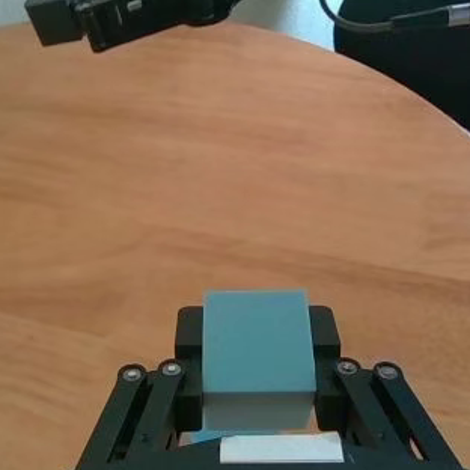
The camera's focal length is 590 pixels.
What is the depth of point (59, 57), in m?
0.478
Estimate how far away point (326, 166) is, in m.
0.372
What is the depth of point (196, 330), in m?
0.161
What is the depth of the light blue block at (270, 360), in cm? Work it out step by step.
True span ≈ 2.8 cm
Opposite edges: (202, 362), (312, 360)
Span in pixels = √((312 − 202)² + (362 − 360)²) = 110 px
Distance from the camera = focal length × true span / span in pixels = 590 × 2.8 / 110 = 15.0 cm
